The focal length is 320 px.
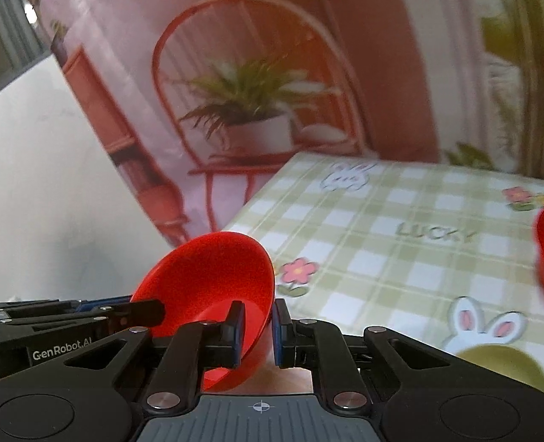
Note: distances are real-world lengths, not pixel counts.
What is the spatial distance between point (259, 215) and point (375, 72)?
276 millimetres

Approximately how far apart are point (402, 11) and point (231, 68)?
30.8 centimetres

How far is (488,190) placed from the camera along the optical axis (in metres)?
0.34

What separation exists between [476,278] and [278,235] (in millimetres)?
251

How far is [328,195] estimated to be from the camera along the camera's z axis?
0.45m

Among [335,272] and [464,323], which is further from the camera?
[335,272]

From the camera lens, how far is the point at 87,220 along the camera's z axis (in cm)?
96.2

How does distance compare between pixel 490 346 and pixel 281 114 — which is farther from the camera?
pixel 281 114

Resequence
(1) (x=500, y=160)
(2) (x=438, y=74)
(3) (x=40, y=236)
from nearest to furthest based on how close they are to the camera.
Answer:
(2) (x=438, y=74), (1) (x=500, y=160), (3) (x=40, y=236)

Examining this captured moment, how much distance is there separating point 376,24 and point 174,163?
0.57 meters

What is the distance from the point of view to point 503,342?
0.653 ft

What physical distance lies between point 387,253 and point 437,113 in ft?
0.81

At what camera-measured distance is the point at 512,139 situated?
358mm

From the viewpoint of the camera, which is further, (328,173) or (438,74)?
(328,173)

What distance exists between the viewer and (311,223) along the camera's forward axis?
411mm

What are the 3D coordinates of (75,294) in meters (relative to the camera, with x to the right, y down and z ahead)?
(-0.752, 0.279, 1.026)

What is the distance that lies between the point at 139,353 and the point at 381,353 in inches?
2.49

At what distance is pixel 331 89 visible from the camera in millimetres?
472

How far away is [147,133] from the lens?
2.328 feet

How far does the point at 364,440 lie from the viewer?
1.74 inches

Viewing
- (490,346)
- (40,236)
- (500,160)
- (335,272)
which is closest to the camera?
(490,346)

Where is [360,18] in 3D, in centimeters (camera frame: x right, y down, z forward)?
(12.3, -27.5, 35.6)

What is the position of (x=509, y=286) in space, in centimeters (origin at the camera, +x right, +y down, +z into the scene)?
(22.7, 6.0, 23.5)
